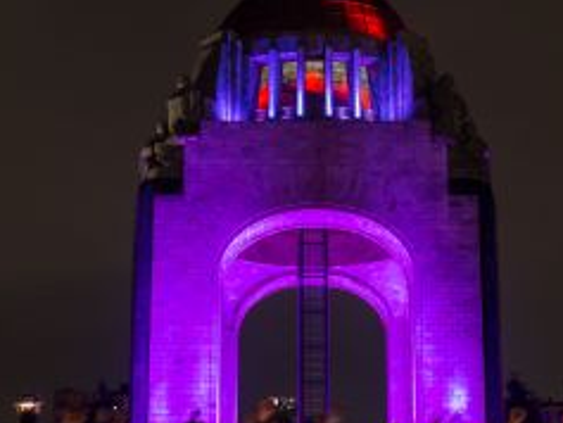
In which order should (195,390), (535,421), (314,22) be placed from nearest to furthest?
(535,421) < (195,390) < (314,22)

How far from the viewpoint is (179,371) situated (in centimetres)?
3070

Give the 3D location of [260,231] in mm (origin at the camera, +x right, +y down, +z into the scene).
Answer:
(-640, 610, 33526)

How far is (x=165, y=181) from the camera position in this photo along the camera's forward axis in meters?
33.2

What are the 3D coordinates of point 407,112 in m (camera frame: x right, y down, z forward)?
(3.92, -3.06, 34.73)

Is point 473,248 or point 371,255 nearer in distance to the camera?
point 473,248

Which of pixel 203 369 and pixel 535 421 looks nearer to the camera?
pixel 535 421

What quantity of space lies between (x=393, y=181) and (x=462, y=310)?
4.35 m

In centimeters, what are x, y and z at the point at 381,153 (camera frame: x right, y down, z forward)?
(297, -172, 3311)

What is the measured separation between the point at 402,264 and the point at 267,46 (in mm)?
8185

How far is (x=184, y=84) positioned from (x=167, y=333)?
8.51 m

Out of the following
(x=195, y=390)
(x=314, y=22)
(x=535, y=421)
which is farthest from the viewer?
(x=314, y=22)

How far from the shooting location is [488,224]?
32.7 m

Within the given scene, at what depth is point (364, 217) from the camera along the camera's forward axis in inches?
1287

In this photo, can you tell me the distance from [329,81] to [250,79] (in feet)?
8.26

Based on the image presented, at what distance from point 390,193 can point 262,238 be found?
6018 millimetres

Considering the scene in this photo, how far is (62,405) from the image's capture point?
932cm

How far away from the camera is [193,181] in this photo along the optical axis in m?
33.0

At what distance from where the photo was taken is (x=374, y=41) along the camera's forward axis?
36.1 metres

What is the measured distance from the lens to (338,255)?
4147 cm

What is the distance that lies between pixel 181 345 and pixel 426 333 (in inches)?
272

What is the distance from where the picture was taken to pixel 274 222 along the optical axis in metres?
33.2

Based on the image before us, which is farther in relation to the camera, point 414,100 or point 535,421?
point 414,100
